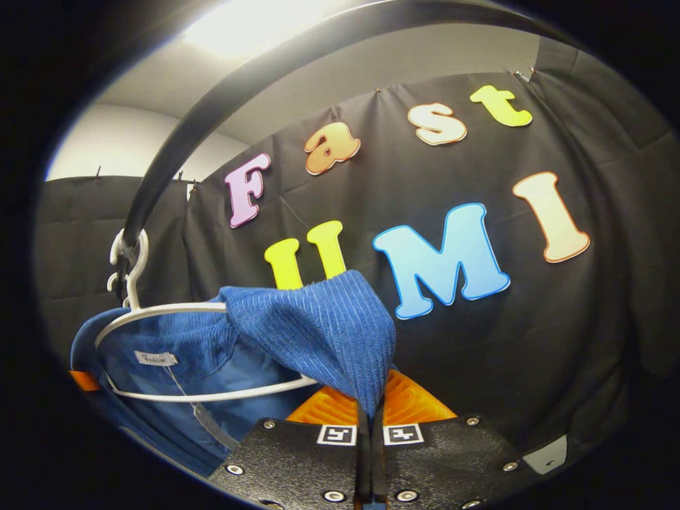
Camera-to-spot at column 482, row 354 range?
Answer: 48.6 cm.
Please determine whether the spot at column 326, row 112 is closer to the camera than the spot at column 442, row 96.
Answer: Nope.
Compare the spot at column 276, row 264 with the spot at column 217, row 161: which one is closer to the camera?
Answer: The spot at column 276, row 264.
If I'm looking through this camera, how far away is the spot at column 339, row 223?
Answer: 70.7 cm.
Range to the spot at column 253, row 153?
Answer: 91.0 cm.
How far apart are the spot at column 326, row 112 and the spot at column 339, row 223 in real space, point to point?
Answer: 56.7 cm.
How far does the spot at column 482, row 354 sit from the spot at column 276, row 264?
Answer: 74.0 cm.
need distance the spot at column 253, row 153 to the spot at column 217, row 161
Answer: 161.5 cm.
